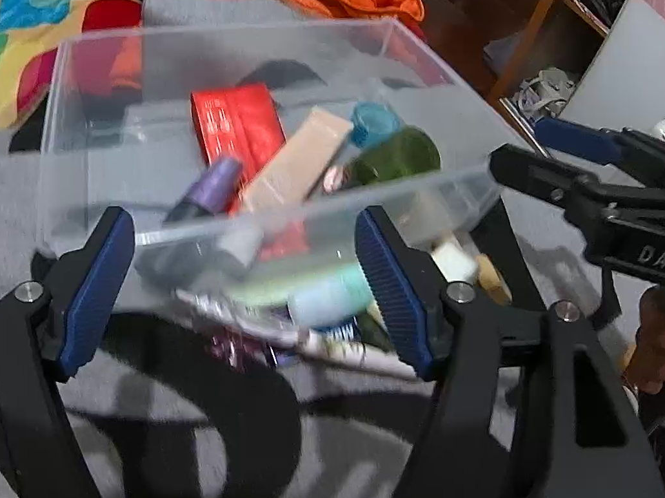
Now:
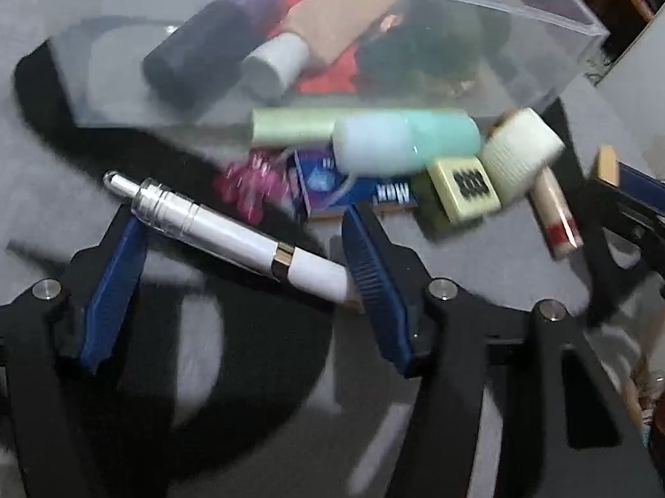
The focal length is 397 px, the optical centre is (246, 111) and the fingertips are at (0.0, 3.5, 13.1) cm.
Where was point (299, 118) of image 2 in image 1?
[261, 290]
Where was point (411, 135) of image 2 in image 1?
[350, 291]
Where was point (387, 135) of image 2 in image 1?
[330, 296]
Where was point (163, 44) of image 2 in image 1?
[147, 251]
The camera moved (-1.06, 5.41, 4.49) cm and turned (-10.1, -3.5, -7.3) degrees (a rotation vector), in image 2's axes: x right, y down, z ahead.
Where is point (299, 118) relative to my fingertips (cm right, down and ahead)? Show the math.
Match in image 1: (261, 290)
Lens distortion: too large to triangulate
Depth by eye ≈ 14.8 cm
Right of the camera = (x − centre x) × depth ÷ focal length = (299 − 246) × 14.8 ÷ 397 = 2.0 cm
Down from the camera = (y − centre y) × depth ÷ focal length = (118 − 111) × 14.8 ÷ 397 = 0.3 cm
Offset = (right, down, depth) − fingertips = (2.0, 0.3, 14.8) − (0.0, 3.5, 13.1) = (2.0, -3.2, 1.7) cm
Between the fingers? no
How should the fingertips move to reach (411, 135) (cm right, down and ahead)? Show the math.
Match in image 1: (350, 291)
Lens distortion: too large to triangulate
Depth by eye ≈ 14.1 cm
Right of the camera ≈ 6.3 cm
Down from the camera ≈ 0.9 cm
Offset = (right, down, depth) − fingertips = (6.3, 0.9, 14.1) − (0.0, 3.5, 13.1) = (6.3, -2.6, 1.0) cm
Between the fingers? no
